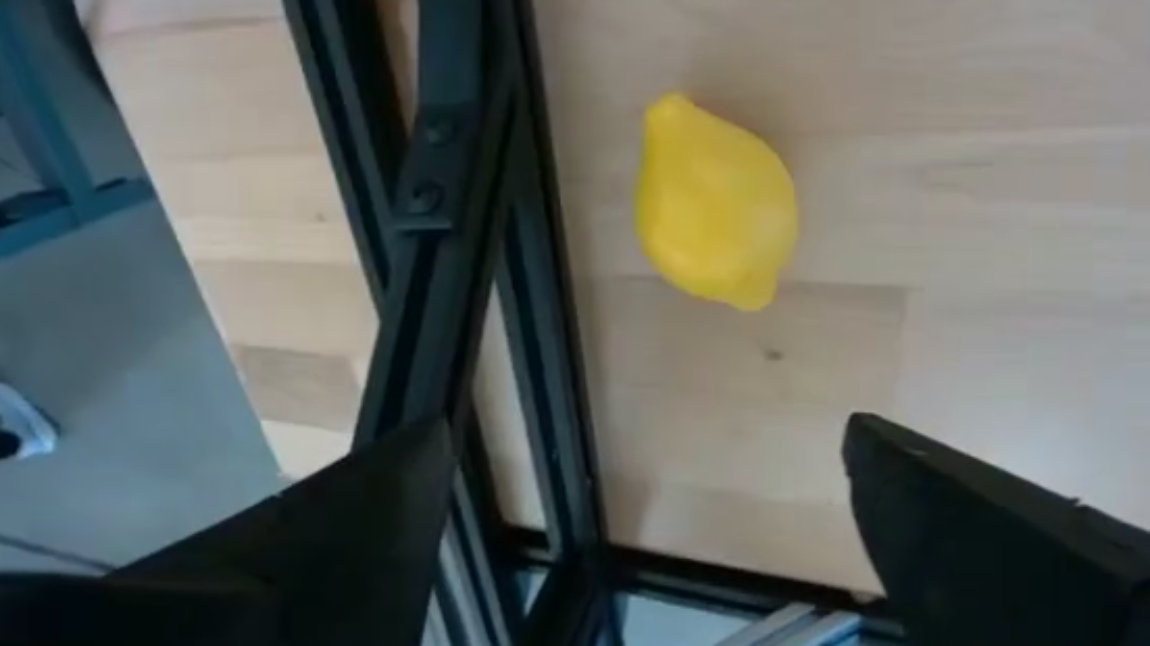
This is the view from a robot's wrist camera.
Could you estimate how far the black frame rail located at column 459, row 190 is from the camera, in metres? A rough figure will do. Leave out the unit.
0.17

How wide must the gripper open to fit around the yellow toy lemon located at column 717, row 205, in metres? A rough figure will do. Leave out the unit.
0.04

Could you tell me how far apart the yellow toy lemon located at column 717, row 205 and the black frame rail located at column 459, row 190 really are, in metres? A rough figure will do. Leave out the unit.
0.07

